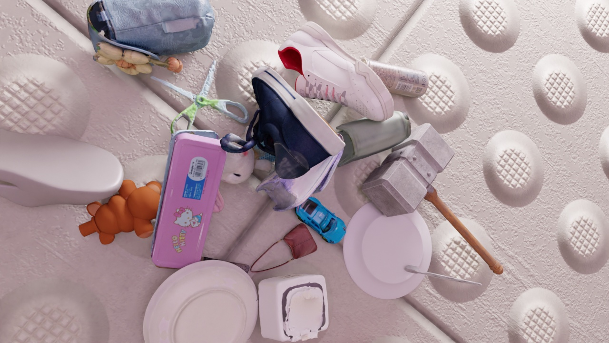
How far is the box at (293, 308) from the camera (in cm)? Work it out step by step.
Opposite edges: (258, 309), (328, 309)
True size parallel to the image plane ≈ 11.2 cm
Size in pixels = 328 - 258 = 70 px
Focal length ≈ 440 px
Distance from the camera = focal length × true size / size in pixels = 440 × 11.2 / 70 = 70.4 cm
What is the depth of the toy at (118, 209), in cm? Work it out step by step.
Opposite edges: (86, 208), (158, 208)
True size parallel to the image plane ≈ 10.9 cm
Size in pixels = 158 - 86 = 72 px
Distance from the camera = focal length × true size / size in pixels = 440 × 10.9 / 72 = 66.6 cm
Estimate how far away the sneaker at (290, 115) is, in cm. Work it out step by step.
Opposite edges: (256, 100), (344, 144)
True size parallel to the image plane ≈ 14.8 cm
Size in pixels = √((344 - 256)² + (144 - 100)²) = 98 px
Distance from the camera = focal length × true size / size in pixels = 440 × 14.8 / 98 = 66.4 cm
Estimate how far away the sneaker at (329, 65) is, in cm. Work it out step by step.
Opposite edges: (286, 39), (384, 120)
True size parallel to the image plane ≈ 21.6 cm
Size in pixels = √((384 - 286)² + (120 - 39)²) = 127 px
Distance from the camera = focal length × true size / size in pixels = 440 × 21.6 / 127 = 74.8 cm
